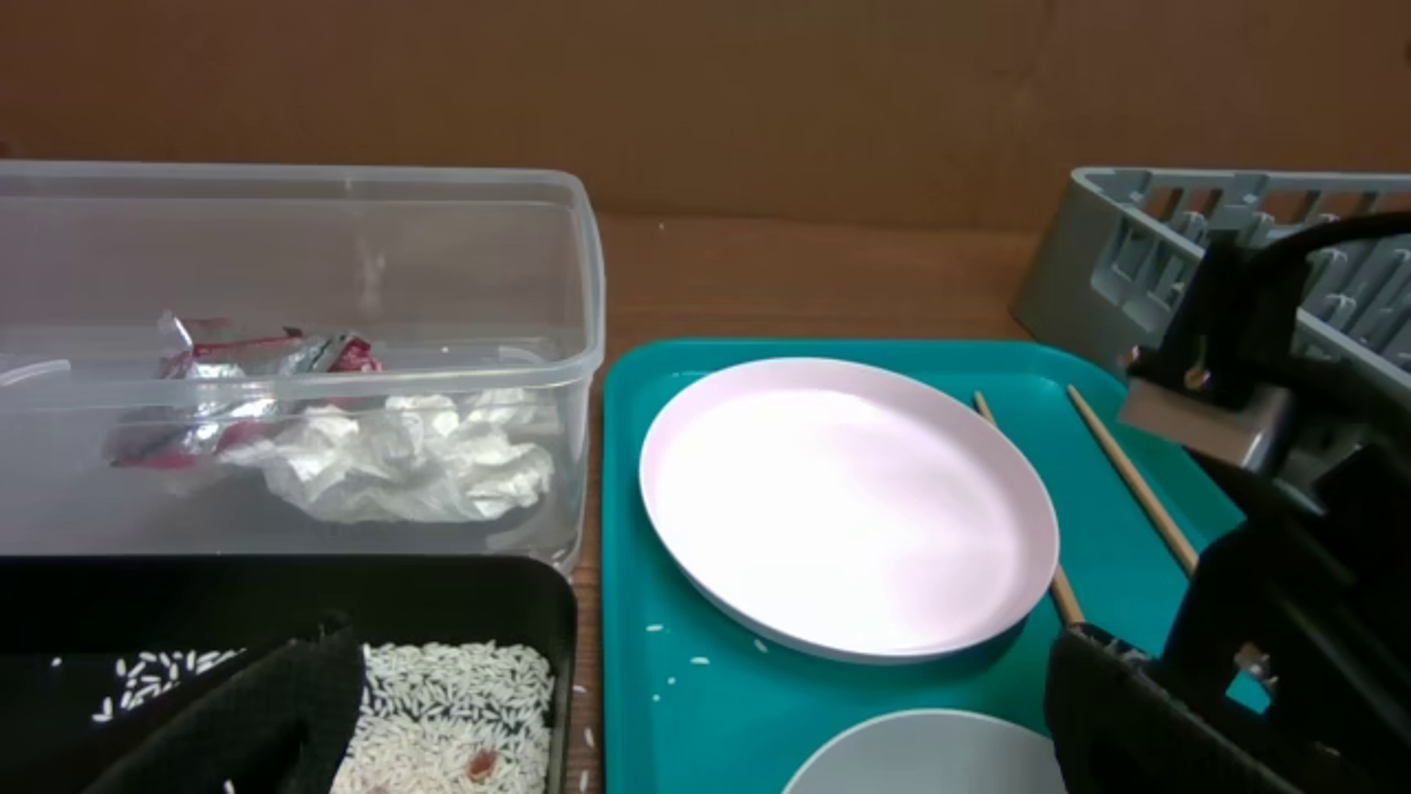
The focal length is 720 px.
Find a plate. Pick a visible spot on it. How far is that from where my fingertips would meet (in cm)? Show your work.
Where the fingertips would meet: pixel (700, 653), depth ≈ 9.5 cm
Plate: pixel (849, 508), depth ≈ 33.3 cm
Ahead = object depth - fingertip depth = 33.3 - 9.5 = 23.8 cm
Right of the fingertips ≈ 6.7 cm
Down from the fingertips ≈ 1.7 cm
Total distance = √(ahead² + right² + down²) = √(23.8² + 6.7² + 1.7²) = 24.8 cm
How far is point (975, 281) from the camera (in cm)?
55.4
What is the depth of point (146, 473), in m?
0.260
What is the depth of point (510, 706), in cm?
24.2
